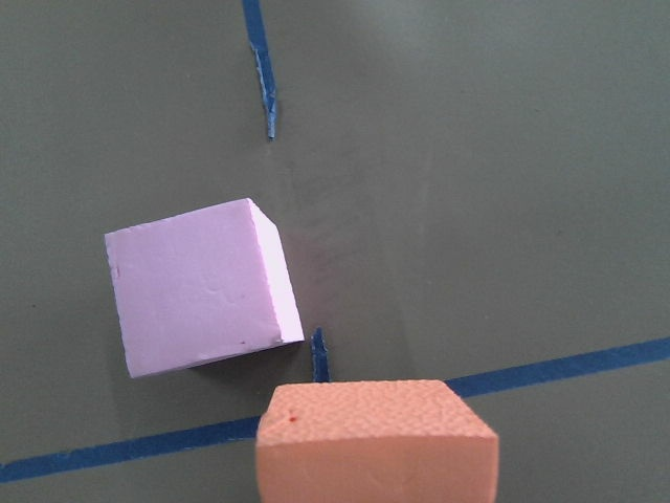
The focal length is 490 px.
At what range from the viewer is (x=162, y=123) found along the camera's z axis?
268 mm

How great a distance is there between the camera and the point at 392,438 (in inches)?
4.40

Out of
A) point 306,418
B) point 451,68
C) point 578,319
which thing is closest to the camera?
point 306,418

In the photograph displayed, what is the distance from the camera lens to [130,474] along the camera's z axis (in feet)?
0.775

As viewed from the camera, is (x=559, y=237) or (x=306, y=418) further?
(x=559, y=237)

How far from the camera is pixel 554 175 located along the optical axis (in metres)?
0.249

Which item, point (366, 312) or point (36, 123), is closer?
point (366, 312)

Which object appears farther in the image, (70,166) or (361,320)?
(70,166)

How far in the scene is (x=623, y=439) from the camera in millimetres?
225

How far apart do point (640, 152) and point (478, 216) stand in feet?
0.292

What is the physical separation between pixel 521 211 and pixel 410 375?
0.328 ft

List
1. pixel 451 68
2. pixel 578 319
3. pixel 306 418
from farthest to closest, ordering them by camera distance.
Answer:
pixel 451 68 → pixel 578 319 → pixel 306 418

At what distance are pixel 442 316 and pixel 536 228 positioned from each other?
0.214 feet

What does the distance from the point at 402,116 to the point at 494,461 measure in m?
0.192

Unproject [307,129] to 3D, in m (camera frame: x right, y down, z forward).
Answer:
(-0.015, -0.067, 0.262)

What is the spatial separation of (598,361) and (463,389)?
2.58 inches

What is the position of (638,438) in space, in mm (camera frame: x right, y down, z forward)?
(140, 85, 224)

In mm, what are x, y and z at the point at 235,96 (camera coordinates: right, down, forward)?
(-55, -87, 268)

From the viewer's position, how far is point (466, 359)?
236 mm

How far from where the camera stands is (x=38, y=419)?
24.4cm

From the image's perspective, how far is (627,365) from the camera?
0.756ft

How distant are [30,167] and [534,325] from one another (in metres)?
0.279

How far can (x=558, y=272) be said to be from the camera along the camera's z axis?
240 mm
